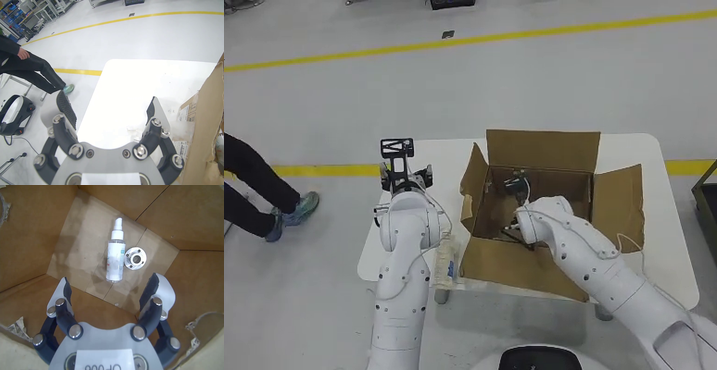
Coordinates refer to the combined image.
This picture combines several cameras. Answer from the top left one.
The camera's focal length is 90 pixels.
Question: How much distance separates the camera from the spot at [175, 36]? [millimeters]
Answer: Around 1281 millimeters

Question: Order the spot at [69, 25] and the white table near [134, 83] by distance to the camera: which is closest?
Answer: The white table near [134, 83]

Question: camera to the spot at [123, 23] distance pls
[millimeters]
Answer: Around 1787 millimeters

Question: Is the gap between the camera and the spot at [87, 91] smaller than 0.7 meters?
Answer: No

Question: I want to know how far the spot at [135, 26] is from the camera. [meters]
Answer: Around 1.637 meters

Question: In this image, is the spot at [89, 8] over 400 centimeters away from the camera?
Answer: No

